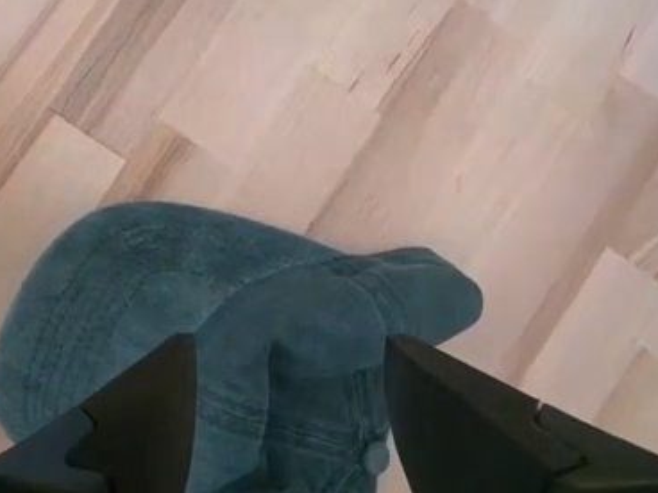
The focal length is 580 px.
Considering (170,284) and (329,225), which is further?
(329,225)

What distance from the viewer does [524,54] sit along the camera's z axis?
320 millimetres

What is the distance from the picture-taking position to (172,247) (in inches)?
9.99

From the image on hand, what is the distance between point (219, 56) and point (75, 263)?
0.407 ft

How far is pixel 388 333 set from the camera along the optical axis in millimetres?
250

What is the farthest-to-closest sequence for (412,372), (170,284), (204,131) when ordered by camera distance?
(204,131) > (170,284) > (412,372)

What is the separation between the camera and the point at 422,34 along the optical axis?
1.007ft

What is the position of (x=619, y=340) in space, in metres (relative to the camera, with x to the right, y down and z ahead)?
(0.152, 0.050, 0.330)

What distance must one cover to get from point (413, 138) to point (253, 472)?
18.0 centimetres

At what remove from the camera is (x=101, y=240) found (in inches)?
9.63

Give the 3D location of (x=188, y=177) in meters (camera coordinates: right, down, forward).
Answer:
(-0.069, -0.034, 0.279)

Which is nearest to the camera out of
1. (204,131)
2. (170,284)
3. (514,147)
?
(170,284)

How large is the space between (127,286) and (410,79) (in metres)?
0.175

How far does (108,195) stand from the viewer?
0.270 metres

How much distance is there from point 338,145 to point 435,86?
5.9 centimetres

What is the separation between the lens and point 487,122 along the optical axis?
31.5cm

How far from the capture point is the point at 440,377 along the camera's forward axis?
0.086 metres

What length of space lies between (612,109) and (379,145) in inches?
5.02

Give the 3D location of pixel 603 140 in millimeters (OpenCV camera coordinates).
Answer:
(142, -56, 329)

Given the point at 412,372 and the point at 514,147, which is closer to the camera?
the point at 412,372

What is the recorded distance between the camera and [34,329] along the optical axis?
225mm

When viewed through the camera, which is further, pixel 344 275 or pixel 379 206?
pixel 379 206

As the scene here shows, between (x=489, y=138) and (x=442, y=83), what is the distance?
0.037 m
